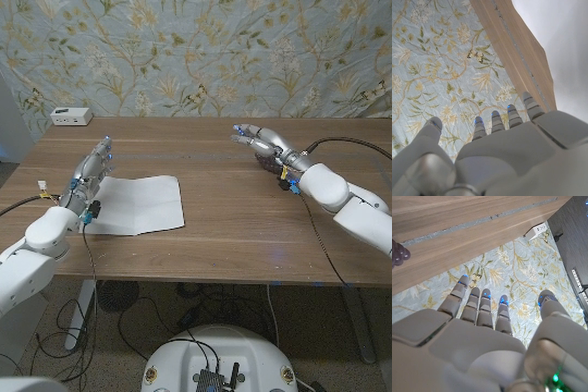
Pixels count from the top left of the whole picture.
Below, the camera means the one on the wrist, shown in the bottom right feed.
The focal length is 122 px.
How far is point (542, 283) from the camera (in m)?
0.809
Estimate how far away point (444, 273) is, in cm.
50.7
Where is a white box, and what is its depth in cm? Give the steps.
Position in the image: (538, 231)
Edge pixels: (524, 237), (546, 225)
Span in the image = sqrt((546 - 524)^2 + (237 - 225)^2) = 25 px
Physical span ≈ 15.6 cm
Distance = focal length * physical span / span in the image = 122 * 15.6 / 25 = 76.1 cm
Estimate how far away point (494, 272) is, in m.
0.631
